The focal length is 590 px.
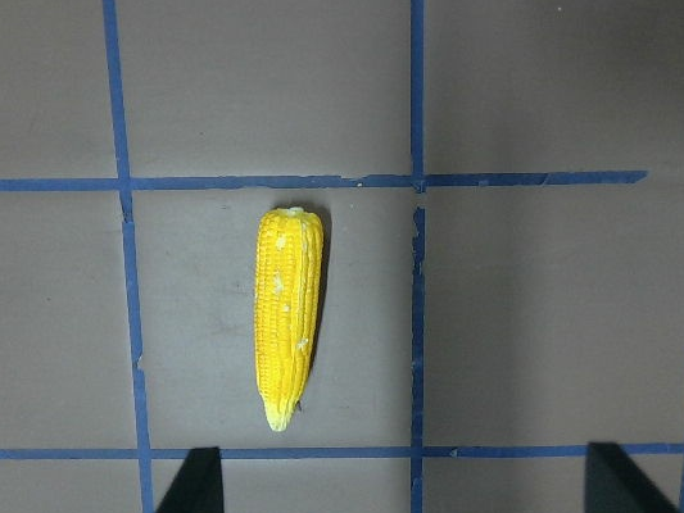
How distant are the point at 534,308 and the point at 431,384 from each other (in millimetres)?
109

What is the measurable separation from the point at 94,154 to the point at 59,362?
183 millimetres

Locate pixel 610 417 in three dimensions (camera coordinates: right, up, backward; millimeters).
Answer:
(234, -141, -516)

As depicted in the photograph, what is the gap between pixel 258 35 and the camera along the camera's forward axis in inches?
18.12

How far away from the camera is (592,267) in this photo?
0.490 metres

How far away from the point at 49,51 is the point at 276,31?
0.589 feet

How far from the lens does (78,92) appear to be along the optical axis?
47.3 cm

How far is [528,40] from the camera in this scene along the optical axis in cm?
45.6

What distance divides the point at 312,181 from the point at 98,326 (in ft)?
0.727

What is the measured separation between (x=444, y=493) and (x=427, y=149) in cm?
30.5

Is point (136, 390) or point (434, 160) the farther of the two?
point (136, 390)

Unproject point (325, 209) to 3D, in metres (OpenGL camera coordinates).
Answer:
(-0.014, 0.039, -0.487)

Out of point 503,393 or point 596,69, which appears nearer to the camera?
point 596,69

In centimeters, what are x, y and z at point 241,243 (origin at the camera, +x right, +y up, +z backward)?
(-8.3, 1.1, -49.5)

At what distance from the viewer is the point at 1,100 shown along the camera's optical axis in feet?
1.559

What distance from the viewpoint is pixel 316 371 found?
1.693ft

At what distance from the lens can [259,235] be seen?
46.7cm

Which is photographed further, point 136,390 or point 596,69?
point 136,390

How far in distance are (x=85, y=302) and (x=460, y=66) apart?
1.198 feet

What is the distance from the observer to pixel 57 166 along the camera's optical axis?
0.485 m

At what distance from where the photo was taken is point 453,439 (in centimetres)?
52.4
